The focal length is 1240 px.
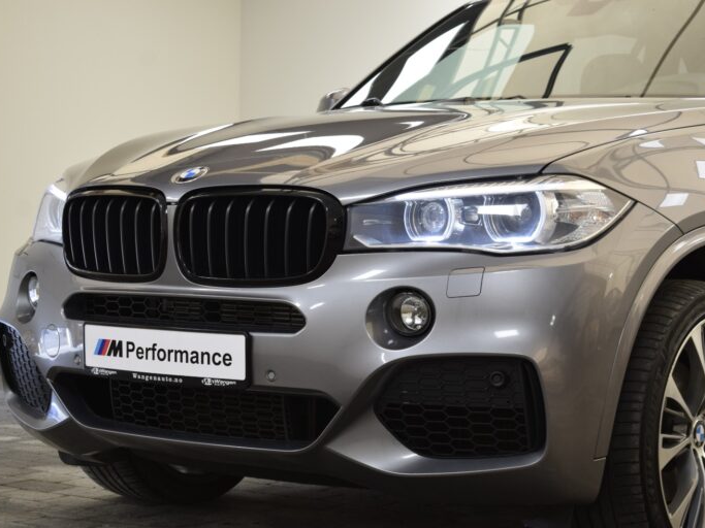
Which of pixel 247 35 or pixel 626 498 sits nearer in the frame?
pixel 626 498

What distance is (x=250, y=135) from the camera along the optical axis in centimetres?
328

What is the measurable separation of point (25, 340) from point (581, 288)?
1.49m

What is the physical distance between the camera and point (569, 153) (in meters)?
2.71

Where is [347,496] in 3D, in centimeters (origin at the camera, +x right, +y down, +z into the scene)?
(-2, 78, 416)

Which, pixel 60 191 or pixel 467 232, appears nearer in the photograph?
pixel 467 232

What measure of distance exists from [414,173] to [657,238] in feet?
1.79

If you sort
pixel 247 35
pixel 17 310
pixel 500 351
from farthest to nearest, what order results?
1. pixel 247 35
2. pixel 17 310
3. pixel 500 351

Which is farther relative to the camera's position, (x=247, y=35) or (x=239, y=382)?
(x=247, y=35)

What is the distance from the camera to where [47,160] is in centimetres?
879

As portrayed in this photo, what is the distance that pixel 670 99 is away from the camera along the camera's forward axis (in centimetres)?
346

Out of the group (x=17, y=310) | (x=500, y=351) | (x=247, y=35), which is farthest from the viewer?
(x=247, y=35)

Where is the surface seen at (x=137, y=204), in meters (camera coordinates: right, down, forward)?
(-0.53, -0.15, 3.06)

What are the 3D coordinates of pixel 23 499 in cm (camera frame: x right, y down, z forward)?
(-109, 78, 412)

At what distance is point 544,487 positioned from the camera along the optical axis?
2.63 meters

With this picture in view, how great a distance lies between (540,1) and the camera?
432cm

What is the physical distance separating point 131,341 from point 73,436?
16.7 inches

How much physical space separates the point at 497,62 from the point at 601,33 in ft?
1.27

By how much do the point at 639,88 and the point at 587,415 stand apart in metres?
1.41

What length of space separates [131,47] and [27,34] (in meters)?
0.99

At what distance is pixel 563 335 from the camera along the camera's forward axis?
2.54 m

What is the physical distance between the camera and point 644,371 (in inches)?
106

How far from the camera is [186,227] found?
293 centimetres
